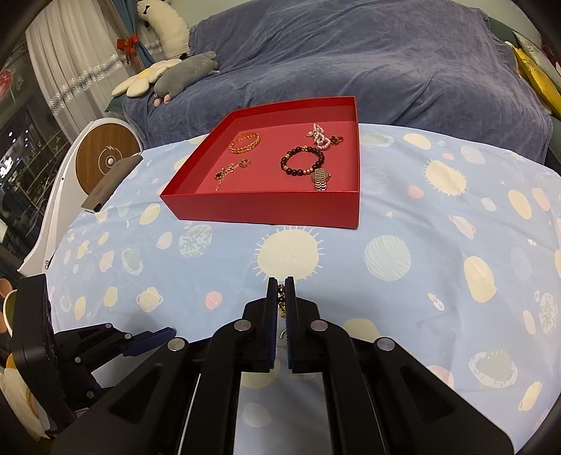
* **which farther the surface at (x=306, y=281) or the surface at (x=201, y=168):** surface at (x=201, y=168)
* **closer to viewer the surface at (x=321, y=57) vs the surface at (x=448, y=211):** surface at (x=448, y=211)
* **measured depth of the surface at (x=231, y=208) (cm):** 23.0
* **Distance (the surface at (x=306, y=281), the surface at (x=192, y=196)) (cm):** 15.6
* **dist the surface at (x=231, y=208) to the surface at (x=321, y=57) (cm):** 91.7
